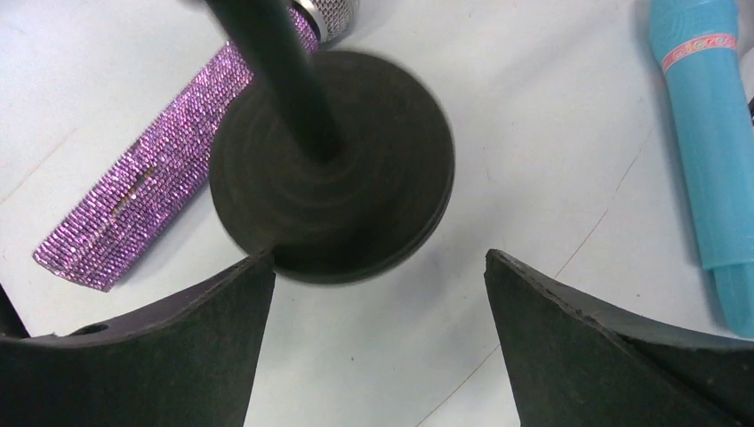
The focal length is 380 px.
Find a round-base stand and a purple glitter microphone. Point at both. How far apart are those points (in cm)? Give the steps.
Round-base stand: at (334, 169), depth ~ 14.9 cm
Purple glitter microphone: at (169, 196), depth ~ 19.4 cm
Difference across the image ~ 9.0 cm
Depth difference = 19.4 - 14.9 = 4.5 cm
Total distance = sqrt(difference across the image**2 + depth difference**2) = sqrt(9.0**2 + 4.5**2) = 10.1 cm
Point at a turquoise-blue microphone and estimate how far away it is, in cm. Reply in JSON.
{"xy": [707, 151], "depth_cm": 21.8}
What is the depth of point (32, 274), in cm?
20.2
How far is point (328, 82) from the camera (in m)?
0.159
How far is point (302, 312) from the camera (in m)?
0.200
